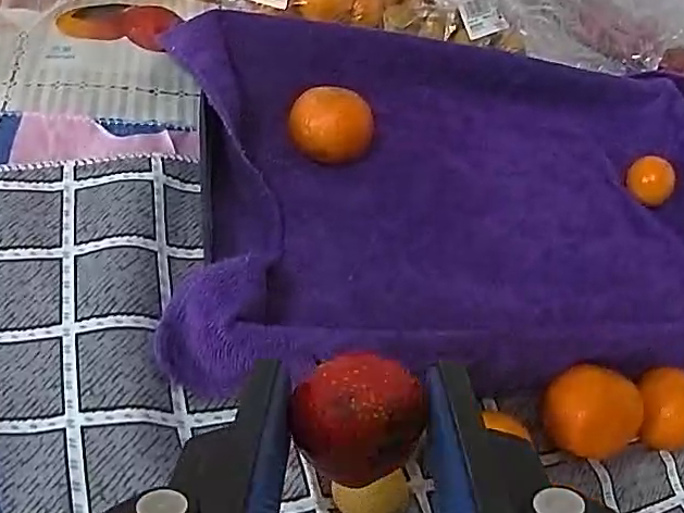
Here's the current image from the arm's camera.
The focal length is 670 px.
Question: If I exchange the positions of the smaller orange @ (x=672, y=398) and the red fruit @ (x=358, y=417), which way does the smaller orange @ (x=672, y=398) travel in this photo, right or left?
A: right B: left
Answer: B: left

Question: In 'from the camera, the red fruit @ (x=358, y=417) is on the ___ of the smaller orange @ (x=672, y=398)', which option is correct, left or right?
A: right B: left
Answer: B: left

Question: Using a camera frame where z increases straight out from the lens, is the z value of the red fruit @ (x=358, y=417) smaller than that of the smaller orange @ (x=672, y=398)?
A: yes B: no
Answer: A: yes

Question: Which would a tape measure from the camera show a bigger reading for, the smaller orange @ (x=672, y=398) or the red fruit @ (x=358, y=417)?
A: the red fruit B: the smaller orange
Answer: B: the smaller orange

